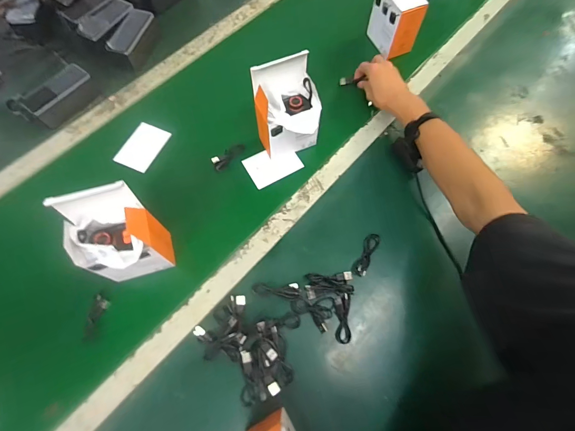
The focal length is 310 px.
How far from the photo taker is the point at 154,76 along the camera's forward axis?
26.88 inches

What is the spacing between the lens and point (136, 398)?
44.2 centimetres

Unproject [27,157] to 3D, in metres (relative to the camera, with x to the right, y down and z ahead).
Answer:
(-0.494, -0.111, 0.597)

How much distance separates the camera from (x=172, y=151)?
615 mm

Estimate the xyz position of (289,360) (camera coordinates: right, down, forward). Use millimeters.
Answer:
(3, 214, 462)

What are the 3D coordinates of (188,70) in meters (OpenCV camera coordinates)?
(-0.220, -0.322, 0.696)

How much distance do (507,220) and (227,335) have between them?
1.266 ft

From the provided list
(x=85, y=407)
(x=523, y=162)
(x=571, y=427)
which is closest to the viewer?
(x=571, y=427)

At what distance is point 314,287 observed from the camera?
498 millimetres

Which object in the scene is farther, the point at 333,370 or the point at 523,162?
the point at 523,162

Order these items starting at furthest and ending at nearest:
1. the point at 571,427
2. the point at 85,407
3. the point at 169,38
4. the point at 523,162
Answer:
the point at 169,38, the point at 523,162, the point at 85,407, the point at 571,427

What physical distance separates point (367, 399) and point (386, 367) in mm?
51

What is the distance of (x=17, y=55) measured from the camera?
26.39 inches

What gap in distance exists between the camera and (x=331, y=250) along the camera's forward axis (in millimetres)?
530

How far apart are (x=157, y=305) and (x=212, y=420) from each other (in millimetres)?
269

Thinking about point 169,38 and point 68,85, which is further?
point 169,38

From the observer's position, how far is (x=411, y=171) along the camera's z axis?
1.887 ft

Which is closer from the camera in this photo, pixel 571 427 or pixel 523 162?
pixel 571 427

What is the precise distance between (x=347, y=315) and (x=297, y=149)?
1.046 feet

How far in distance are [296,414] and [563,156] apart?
650mm

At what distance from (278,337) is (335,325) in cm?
8.9

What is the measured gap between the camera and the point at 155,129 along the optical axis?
630 millimetres

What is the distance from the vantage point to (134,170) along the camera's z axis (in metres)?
0.59
